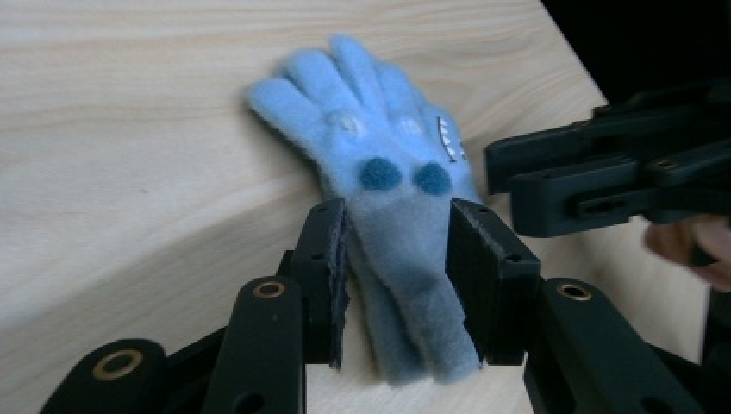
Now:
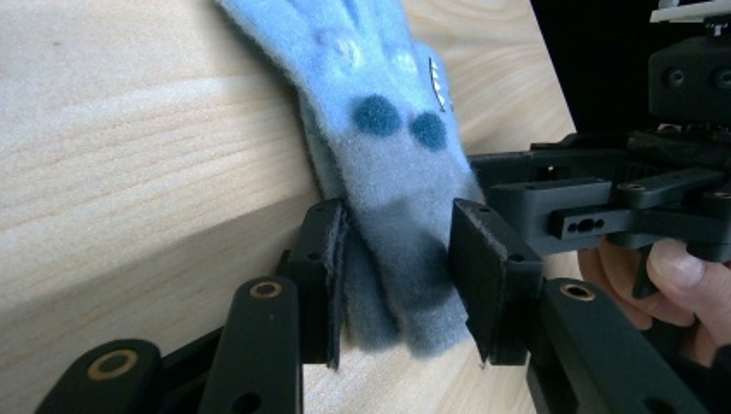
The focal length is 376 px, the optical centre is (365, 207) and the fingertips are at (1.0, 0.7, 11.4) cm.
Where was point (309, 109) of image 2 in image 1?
[324, 177]
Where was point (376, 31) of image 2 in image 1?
[381, 105]
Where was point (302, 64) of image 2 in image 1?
[315, 142]
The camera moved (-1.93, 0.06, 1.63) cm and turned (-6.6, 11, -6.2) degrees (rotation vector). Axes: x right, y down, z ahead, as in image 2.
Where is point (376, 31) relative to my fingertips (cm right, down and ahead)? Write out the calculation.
In image 1: (381, 105)
Lens distortion: small
With the camera's turn undone = (381, 105) rotated by (6.6, -11, 6.2) degrees = (322, 54)
Shift in x = 322 - 376 = -54 px
Pixels from centre = 322 - 365 = -43 px
Depth = (focal length × move right - pixels from centre × move ahead) / shift = (376 × (-1.93) - (-43) × 1.63) / (-54) = (-725.68 - (-70.09)) / (-54) = -655.59 / (-54) = 12.1 cm
Right of the camera = (x - centre x) × depth / focal length = (376 - 365) × 12.1 / 376 = 0.4 cm
Down from the camera = (y - centre y) × depth / focal length = (31 - 207) × 12.1 / 376 = -5.7 cm
From the fingertips = (right, down, depth) - fingertips = (0.4, -5.7, 12.1) - (1.0, 0.7, 11.4) = (-0.6, -6.4, 0.7) cm
Between the fingers? no
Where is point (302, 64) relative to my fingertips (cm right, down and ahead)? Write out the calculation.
In image 1: (315, 142)
Lens distortion: small
With the camera's turn undone = (315, 142) rotated by (6.6, -11, 6.2) degrees = (247, 83)
Shift in x = 247 - 302 = -55 px
Pixels from centre = 247 - 365 = -118 px
Depth = (focal length × move right - pixels from centre × move ahead) / shift = (376 × (-1.93) - (-118) × 1.63) / (-55) = (-725.68 - (-192.34)) / (-55) = -533.34 / (-55) = 9.7 cm
Right of the camera = (x - centre x) × depth / focal length = (302 - 365) × 9.7 / 376 = -1.6 cm
Down from the camera = (y - centre y) × depth / focal length = (64 - 207) × 9.7 / 376 = -3.7 cm
From the fingertips = (right, down, depth) - fingertips = (-1.6, -3.7, 9.7) - (1.0, 0.7, 11.4) = (-2.6, -4.4, -1.7) cm
Between the fingers? no
